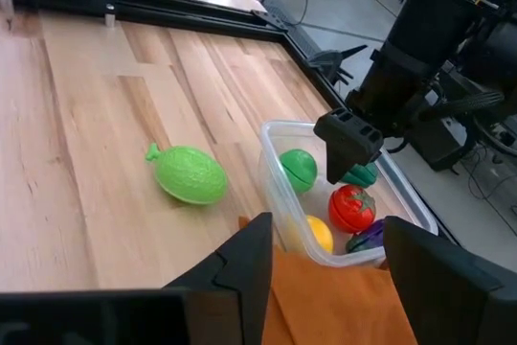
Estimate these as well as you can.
1. Does the TCP fall short of the red tomato after 30 cm along its heading? Write 1 for yes and 0 for no.
0
2. Give the distance from the end effector fingertips to the light green fruit.
roughly 21.0 cm
3. Q: lateral offset of the red tomato from the end effector's fingertips.
4.9 cm to the right
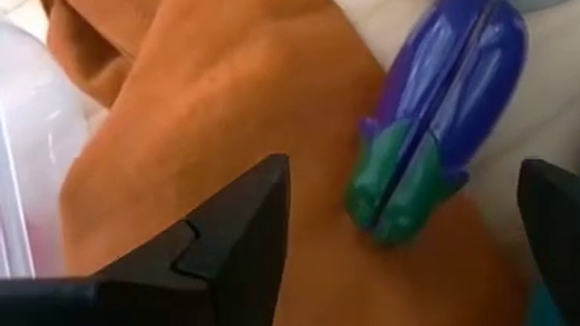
4. Does the TCP fall short of the orange cloth located at x=247, y=74 after 1.5 cm along its heading? Write 1 for yes and 0 for no.
1
5. Q: lateral offset of the orange cloth located at x=247, y=74 from the end effector's fingertips.
3.8 cm to the left
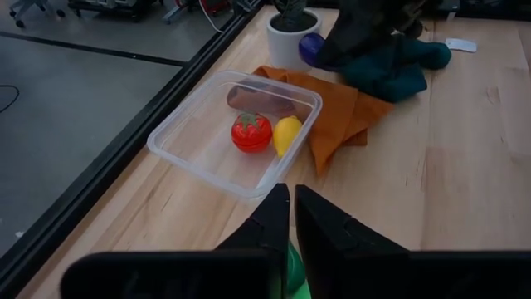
6. Does the TCP fall short of the red toy tomato after 50 cm along its heading? Write 1 for yes and 0 for no.
0
7. Q: lateral offset of the orange cloth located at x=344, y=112 from the end effector's fingertips.
8.6 cm to the right
